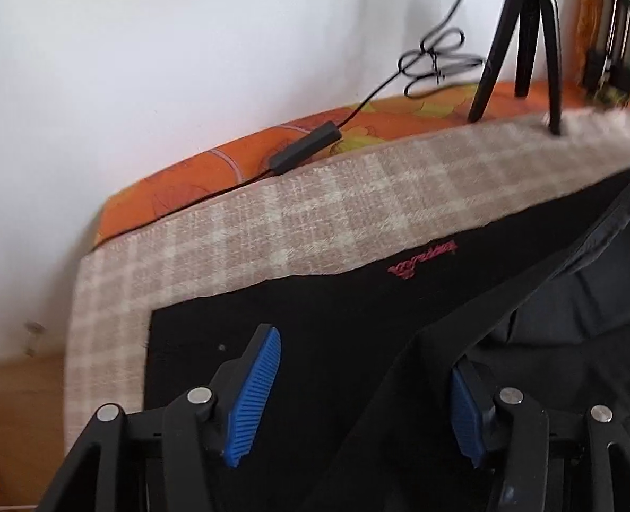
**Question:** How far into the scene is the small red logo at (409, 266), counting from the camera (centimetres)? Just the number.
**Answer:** 19.3

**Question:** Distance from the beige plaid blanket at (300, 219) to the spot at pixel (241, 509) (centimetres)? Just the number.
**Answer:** 19.7

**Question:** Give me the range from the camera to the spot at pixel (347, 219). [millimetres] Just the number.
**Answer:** 228

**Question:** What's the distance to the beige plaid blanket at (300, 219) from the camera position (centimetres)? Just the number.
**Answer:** 23.8

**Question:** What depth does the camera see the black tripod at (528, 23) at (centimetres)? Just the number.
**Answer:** 18.7

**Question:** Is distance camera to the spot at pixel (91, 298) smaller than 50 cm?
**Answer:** yes

